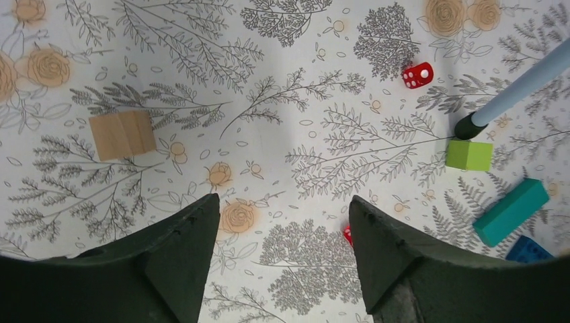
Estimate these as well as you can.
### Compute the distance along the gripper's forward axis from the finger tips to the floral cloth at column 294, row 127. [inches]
3.8 inches along the approach axis.

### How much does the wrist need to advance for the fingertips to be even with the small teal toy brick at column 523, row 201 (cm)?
Close to 6.9 centimetres.

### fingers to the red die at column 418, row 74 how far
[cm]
About 16.8 centimetres.

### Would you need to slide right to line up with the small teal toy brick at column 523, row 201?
yes

